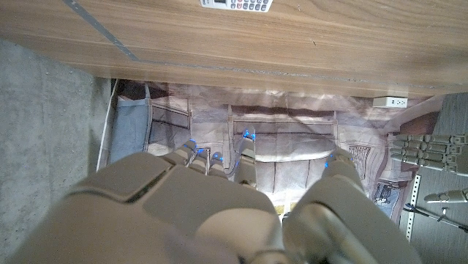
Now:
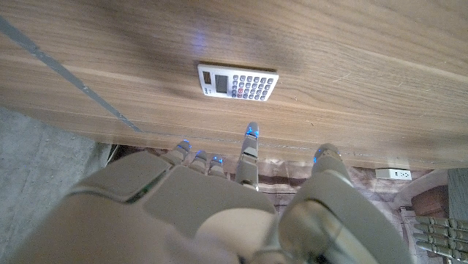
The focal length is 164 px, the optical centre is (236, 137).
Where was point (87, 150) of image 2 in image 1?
[88, 85]
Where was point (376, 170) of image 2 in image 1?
[374, 99]
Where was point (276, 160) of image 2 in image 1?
[276, 92]
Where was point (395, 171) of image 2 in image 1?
[393, 100]
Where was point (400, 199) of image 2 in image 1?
[390, 126]
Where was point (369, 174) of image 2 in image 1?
[367, 103]
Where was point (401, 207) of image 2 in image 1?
[389, 133]
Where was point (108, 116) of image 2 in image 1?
[102, 42]
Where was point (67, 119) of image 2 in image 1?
[60, 47]
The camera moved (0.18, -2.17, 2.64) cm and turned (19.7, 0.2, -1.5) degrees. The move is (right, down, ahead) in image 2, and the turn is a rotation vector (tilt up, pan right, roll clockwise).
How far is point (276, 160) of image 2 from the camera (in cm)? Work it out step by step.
Match in image 1: (276, 92)
Lens distortion: small
With the camera's turn undone = (276, 92) rotated by (-19.7, -0.2, 1.5) degrees = (275, 151)
Disparity in y = 151 - 160 = -9 px, too small to triangulate
Depth by eye: about 75.5 cm
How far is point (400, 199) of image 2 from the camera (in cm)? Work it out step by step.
Match in image 1: (390, 126)
Lens distortion: small, but non-square pixels can throw off triangulation
Depth by eye: about 84.0 cm
